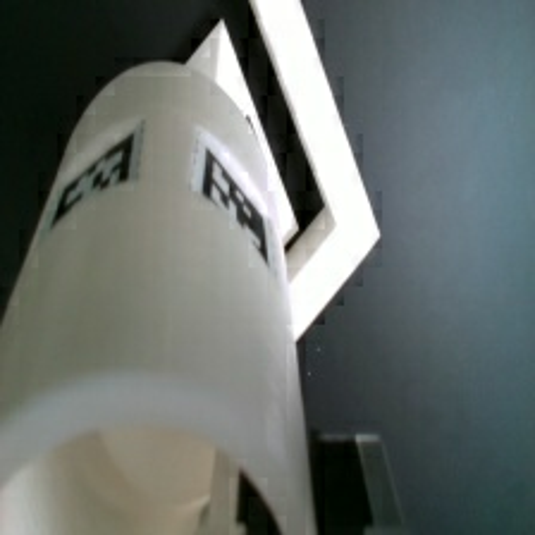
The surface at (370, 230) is 2.8 cm above the table.
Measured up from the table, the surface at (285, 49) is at 2.9 cm.
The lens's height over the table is 24.0 cm.
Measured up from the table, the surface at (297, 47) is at 3.0 cm.
